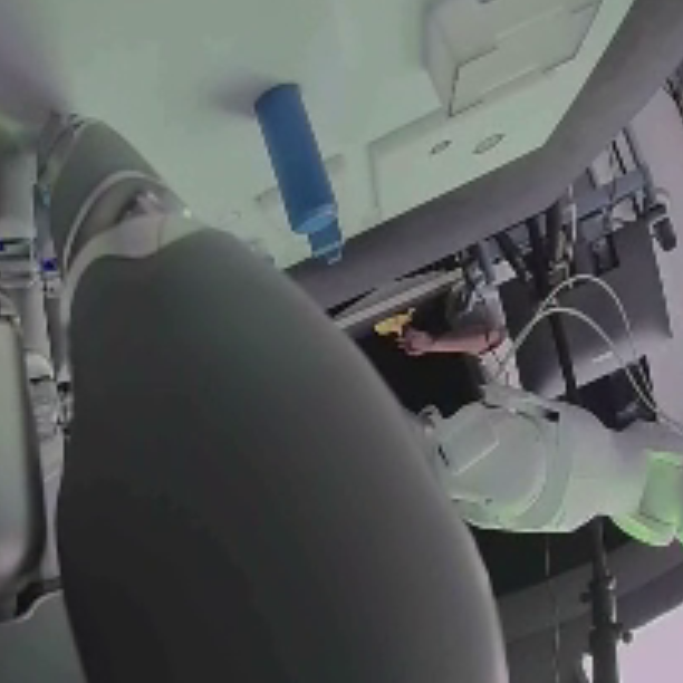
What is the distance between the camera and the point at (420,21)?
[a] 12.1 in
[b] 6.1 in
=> b
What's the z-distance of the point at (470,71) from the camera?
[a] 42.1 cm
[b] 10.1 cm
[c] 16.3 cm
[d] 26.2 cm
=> c
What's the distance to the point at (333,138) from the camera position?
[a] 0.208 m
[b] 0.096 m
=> a
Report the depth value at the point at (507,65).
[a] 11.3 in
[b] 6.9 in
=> b
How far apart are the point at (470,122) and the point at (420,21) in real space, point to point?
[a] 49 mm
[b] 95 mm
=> b
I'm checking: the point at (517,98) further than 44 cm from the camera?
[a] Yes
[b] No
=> b
